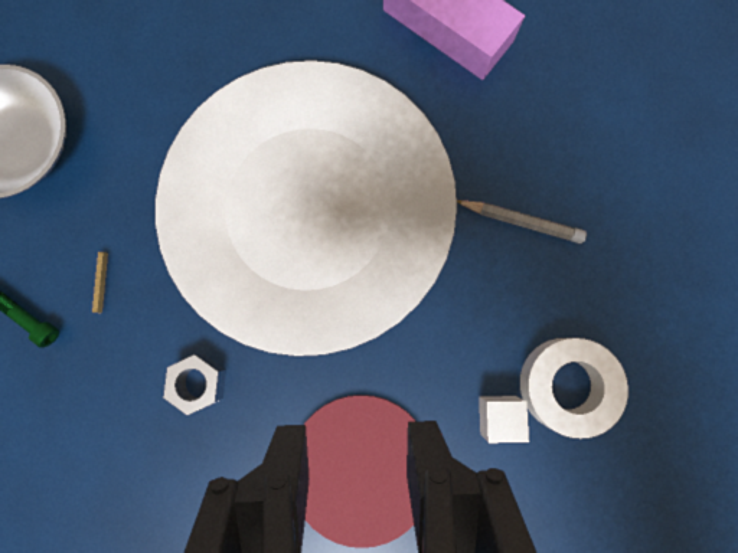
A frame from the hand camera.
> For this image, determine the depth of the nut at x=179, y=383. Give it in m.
0.31 m
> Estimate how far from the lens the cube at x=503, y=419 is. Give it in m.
0.29 m
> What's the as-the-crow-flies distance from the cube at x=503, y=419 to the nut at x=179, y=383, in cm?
20 cm
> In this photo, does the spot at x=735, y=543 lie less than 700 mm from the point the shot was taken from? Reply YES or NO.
YES
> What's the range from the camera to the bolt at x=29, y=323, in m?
0.31 m
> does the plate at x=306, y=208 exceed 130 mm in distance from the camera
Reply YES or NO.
YES
